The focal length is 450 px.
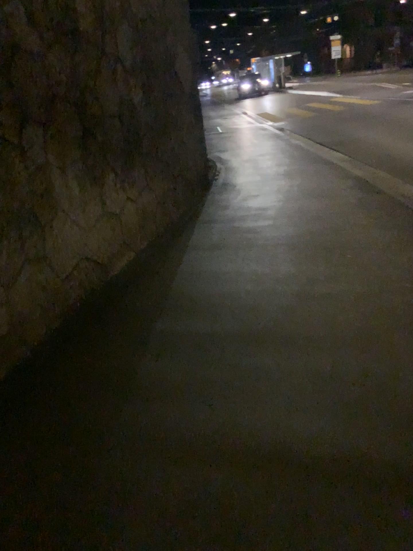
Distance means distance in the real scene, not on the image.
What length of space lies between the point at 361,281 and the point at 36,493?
2477 millimetres

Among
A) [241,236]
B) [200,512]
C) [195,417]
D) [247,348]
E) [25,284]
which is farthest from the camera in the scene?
[241,236]

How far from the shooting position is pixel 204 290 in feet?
11.2

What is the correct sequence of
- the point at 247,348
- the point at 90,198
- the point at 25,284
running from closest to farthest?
the point at 247,348 → the point at 25,284 → the point at 90,198

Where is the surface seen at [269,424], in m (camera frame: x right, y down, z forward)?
(0.29, 0.70, 2.05)

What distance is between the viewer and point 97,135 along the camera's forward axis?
364 cm

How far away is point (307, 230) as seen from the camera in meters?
4.39

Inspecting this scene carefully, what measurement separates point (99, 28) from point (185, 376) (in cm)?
292

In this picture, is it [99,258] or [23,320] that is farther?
[99,258]

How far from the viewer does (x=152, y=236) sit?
4652mm

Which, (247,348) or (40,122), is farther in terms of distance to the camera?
(40,122)

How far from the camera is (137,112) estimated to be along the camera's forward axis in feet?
14.3

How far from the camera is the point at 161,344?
2.76m

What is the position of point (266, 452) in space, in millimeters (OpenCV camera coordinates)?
(255, 761, 1893)

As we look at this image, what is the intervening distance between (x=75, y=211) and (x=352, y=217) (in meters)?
2.77

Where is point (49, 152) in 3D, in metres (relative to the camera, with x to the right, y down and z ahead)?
(-1.04, -0.78, 3.03)

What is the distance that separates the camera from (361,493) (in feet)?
5.47

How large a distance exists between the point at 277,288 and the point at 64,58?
2.23m

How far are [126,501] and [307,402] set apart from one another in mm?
925

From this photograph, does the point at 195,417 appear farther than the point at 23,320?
No

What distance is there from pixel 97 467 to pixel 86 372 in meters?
0.73

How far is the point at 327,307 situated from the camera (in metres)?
2.99

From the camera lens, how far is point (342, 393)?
219 cm
